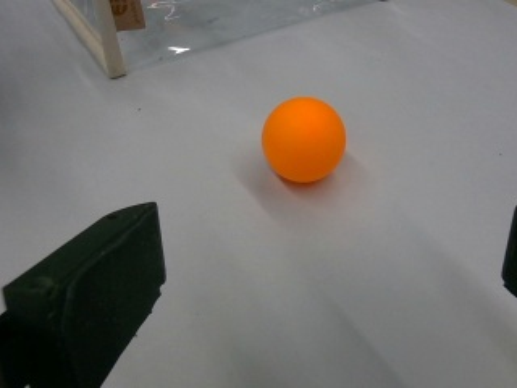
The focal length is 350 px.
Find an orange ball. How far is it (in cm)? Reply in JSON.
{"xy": [304, 133], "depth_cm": 15.3}
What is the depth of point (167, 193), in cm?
17.1
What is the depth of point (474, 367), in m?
0.13
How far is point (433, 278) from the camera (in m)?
0.15
